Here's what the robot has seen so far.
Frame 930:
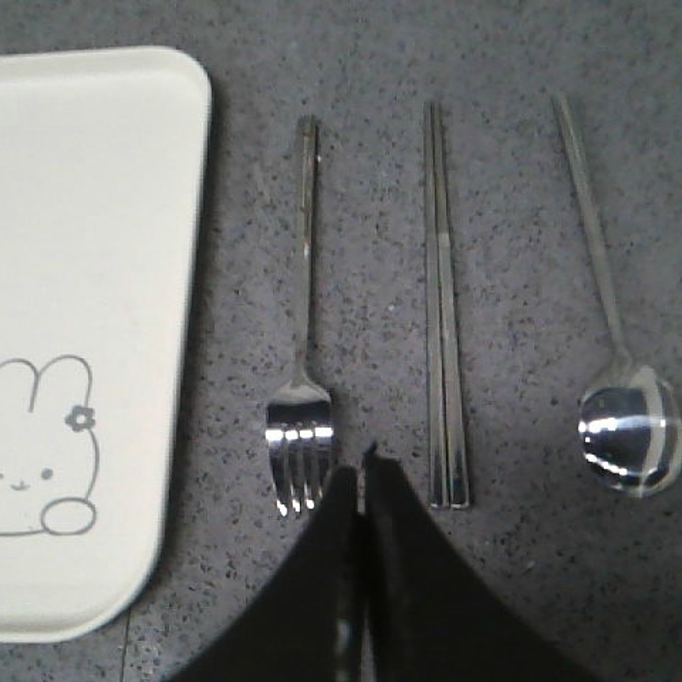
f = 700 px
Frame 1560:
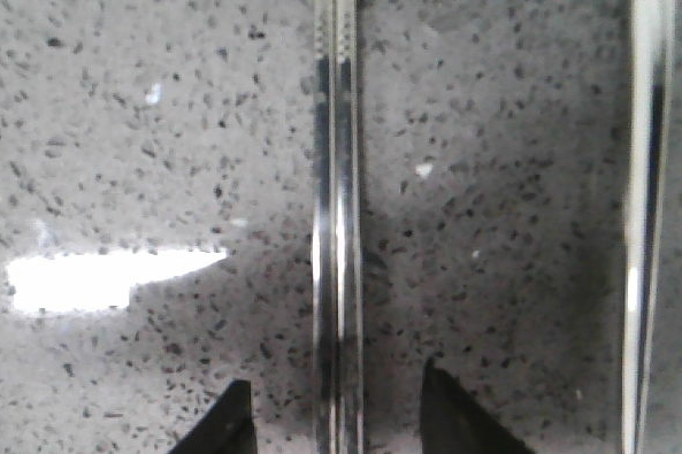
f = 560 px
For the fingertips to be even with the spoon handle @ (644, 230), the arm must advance 2.1 centimetres.
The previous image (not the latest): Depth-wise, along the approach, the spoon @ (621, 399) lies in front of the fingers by 13.6 centimetres.
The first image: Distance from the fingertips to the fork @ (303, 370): 16.0 centimetres.
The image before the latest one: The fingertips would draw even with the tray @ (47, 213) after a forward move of 21.6 centimetres.
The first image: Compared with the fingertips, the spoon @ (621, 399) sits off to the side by 9.5 centimetres to the right.
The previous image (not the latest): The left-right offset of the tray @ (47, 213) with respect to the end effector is 14.3 centimetres to the left.
